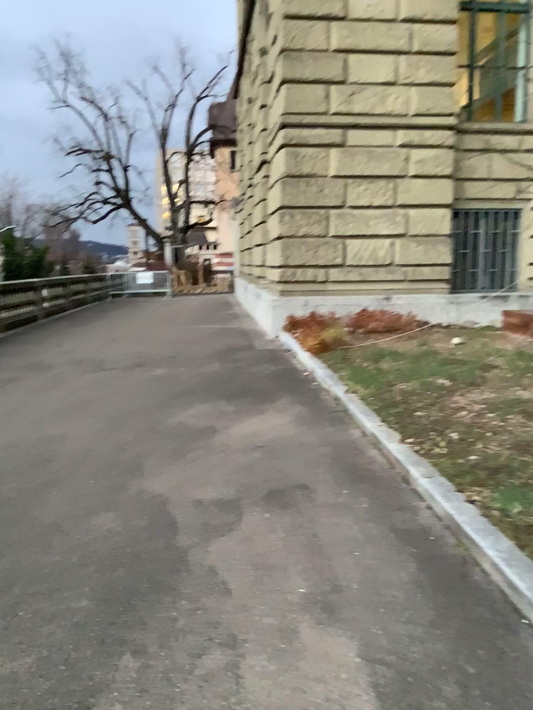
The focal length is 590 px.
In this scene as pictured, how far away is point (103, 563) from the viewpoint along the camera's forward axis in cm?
276

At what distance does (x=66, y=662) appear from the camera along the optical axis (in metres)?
2.11

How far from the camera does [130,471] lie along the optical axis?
3.89 meters

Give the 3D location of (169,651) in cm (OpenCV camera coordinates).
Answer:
(-35, 113, 217)

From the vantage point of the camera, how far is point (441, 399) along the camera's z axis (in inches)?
194

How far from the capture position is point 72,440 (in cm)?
451

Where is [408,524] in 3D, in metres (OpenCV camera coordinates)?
(0.76, 0.94, 3.12)

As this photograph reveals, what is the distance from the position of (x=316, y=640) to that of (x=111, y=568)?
3.39 ft

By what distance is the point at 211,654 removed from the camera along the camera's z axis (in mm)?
2150

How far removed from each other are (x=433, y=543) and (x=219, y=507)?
3.85ft

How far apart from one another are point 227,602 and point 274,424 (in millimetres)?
2410

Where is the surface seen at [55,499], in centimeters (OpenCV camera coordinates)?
(-124, 90, 348)

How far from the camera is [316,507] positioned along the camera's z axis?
332cm

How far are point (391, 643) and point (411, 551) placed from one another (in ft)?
2.30

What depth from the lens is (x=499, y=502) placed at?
122 inches

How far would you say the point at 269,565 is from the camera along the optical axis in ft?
8.93
